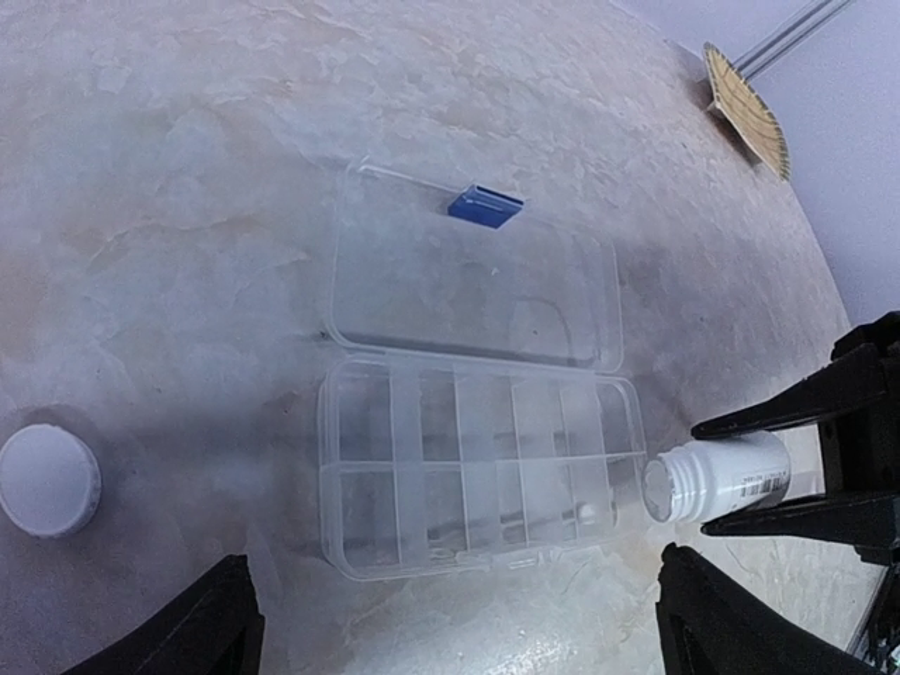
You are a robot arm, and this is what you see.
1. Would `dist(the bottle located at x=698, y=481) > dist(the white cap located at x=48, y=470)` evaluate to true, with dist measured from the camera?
yes
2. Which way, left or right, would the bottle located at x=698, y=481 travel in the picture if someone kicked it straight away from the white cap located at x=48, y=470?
right
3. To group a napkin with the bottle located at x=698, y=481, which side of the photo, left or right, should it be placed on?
right
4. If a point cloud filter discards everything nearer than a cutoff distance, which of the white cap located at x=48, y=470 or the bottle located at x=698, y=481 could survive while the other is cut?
the bottle
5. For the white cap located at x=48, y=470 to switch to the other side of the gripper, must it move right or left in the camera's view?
right
